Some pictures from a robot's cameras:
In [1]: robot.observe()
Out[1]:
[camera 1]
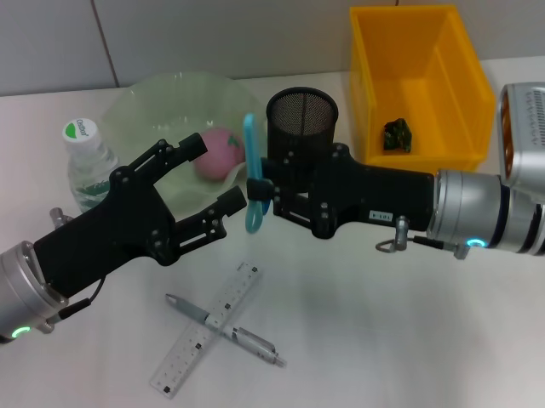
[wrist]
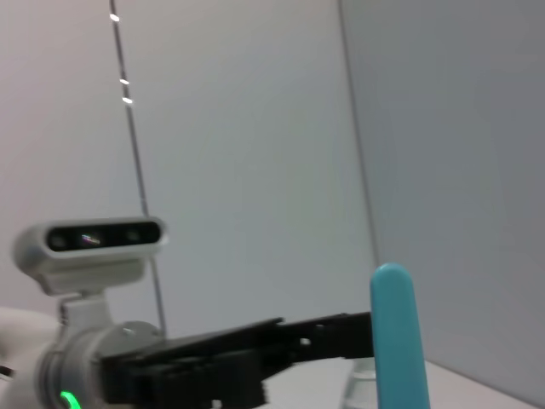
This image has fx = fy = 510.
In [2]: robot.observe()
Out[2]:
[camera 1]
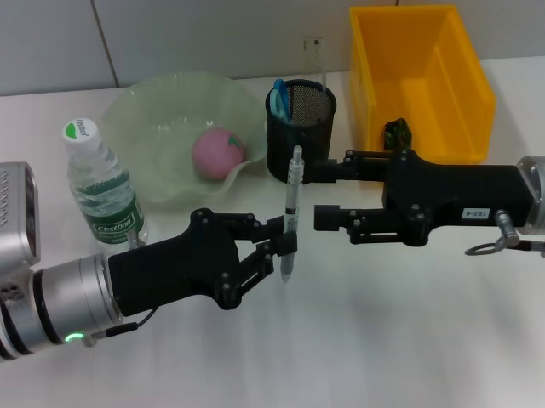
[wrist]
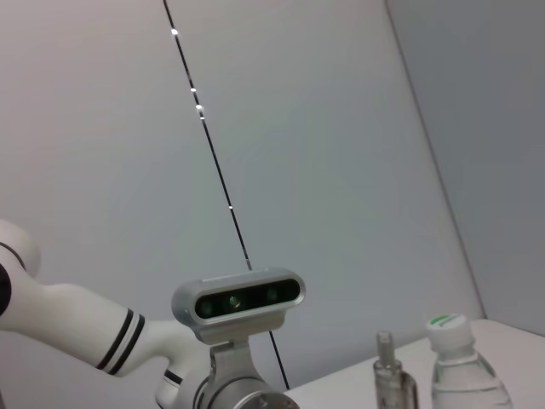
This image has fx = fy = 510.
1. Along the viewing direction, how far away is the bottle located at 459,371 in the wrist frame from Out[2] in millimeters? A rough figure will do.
Around 388 millimetres
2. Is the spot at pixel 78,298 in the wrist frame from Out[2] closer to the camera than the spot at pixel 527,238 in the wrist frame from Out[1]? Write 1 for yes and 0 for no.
1
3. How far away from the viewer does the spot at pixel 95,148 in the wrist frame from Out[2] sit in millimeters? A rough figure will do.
Around 804 millimetres
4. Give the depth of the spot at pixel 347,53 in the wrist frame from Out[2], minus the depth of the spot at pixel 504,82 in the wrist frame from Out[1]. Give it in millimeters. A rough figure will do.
300 millimetres
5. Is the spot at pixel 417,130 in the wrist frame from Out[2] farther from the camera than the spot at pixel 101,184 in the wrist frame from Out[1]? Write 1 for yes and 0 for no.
1
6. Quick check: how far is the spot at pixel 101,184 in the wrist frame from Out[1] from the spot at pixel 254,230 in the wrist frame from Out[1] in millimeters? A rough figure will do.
Around 234 millimetres
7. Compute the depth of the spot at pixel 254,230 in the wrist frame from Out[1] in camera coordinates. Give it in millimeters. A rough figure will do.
Around 800 millimetres
